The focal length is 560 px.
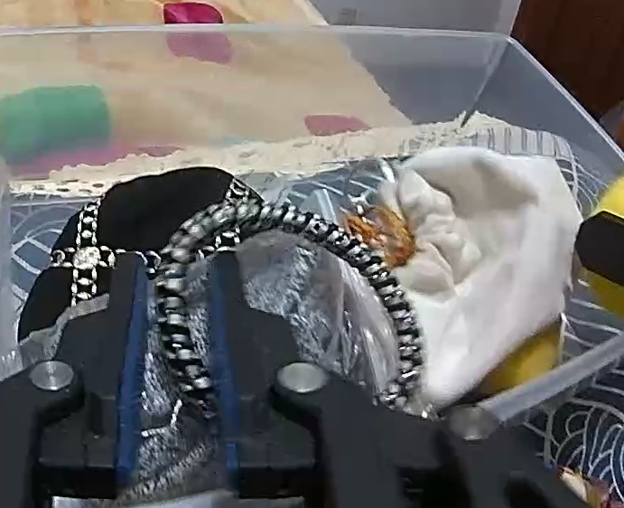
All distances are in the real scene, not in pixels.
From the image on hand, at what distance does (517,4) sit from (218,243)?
2424 mm

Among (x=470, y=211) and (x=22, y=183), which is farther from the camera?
(x=22, y=183)

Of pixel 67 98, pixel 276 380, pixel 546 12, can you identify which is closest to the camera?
pixel 276 380

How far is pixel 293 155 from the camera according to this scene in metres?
0.246

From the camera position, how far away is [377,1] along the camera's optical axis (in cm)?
182.1

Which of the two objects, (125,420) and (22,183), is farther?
(22,183)

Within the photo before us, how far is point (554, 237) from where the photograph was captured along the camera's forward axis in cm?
16.0

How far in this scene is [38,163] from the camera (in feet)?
0.660

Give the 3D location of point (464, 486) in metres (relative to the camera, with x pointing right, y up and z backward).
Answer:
(0.022, -0.032, -0.069)

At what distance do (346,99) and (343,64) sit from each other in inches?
0.76

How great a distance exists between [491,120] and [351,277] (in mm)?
173

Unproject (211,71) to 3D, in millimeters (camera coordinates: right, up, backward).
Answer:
(-38, 69, -202)

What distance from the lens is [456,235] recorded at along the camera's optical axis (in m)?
0.167

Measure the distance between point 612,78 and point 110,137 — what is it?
6.734 ft

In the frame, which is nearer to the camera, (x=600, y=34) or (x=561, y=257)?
(x=561, y=257)

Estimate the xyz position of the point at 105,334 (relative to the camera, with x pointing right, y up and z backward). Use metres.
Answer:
(-0.034, -0.015, -0.089)

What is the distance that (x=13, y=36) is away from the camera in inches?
6.13

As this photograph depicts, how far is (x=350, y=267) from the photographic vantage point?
0.461ft

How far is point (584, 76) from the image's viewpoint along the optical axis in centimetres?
188.3

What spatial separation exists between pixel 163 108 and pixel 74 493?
16.6 centimetres

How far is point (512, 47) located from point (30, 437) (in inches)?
10.31

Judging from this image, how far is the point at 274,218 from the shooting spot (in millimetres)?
133

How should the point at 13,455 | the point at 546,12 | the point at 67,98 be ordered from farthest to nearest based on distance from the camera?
the point at 546,12, the point at 67,98, the point at 13,455
